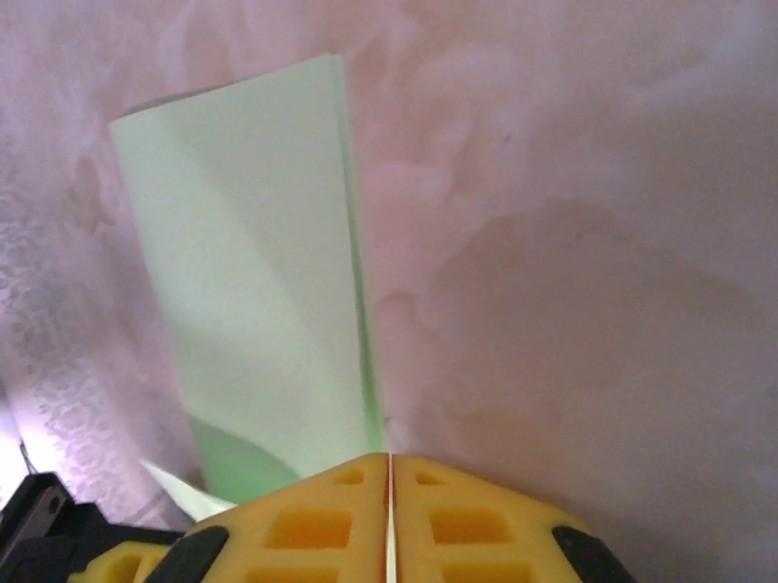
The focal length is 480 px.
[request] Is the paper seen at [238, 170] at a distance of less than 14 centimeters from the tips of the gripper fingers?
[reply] yes
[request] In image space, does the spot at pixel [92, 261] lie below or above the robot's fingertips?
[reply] above
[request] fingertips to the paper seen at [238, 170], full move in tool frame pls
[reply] 3.4 centimeters to the left; 5.1 centimeters up; 4.0 centimeters forward
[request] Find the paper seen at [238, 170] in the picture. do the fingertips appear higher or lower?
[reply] lower
